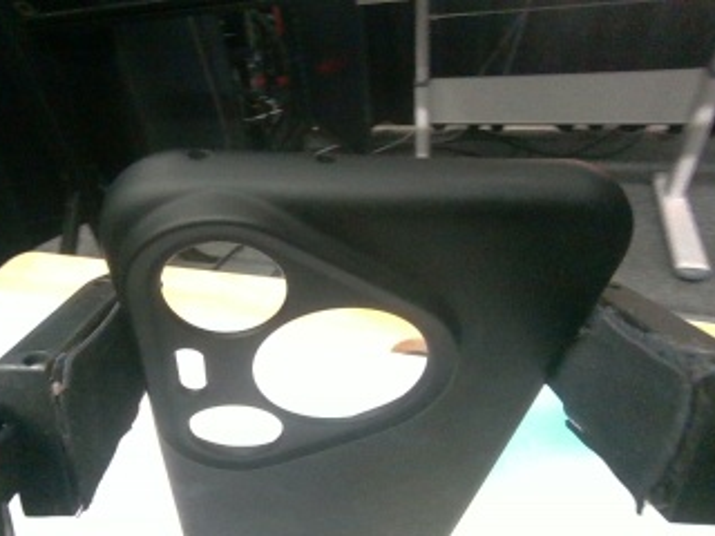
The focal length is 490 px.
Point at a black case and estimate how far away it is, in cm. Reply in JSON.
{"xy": [472, 246], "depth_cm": 6.9}
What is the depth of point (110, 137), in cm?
144.0
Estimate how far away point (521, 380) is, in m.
0.084
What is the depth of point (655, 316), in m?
0.074
